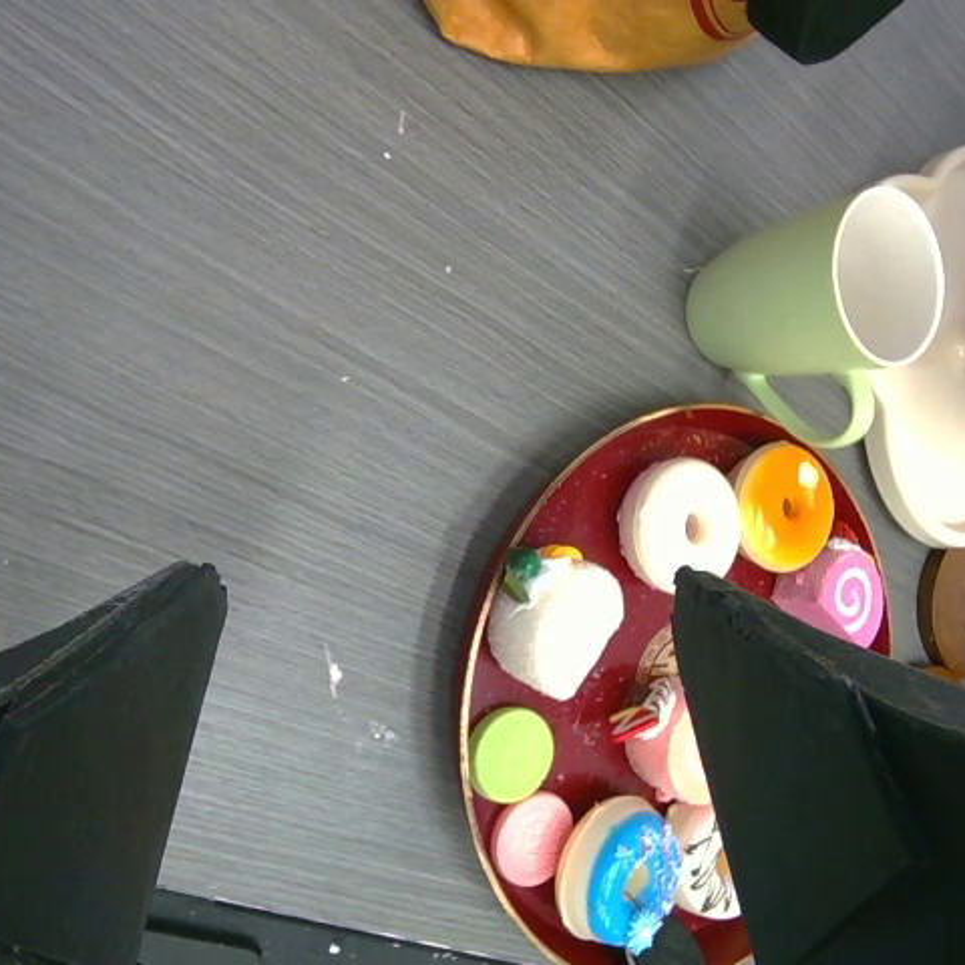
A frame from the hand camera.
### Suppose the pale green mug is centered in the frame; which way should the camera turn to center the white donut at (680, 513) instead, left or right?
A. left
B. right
A.

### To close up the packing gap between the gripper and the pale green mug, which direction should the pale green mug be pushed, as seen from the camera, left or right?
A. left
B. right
A.

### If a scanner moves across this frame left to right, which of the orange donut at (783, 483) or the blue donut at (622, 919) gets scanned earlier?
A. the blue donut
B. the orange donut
A.

